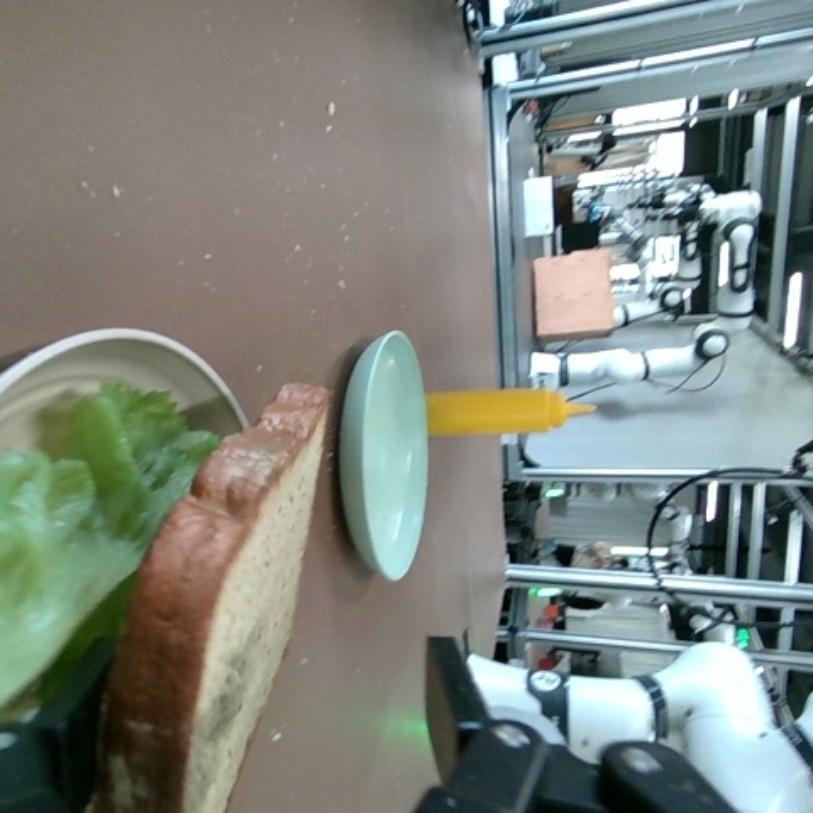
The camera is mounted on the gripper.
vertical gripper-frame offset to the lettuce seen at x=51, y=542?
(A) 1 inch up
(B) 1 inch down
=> A
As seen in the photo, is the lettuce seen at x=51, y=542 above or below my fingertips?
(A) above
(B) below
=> A
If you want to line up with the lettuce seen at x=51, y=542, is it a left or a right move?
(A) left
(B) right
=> A
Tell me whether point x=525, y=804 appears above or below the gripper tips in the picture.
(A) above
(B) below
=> B
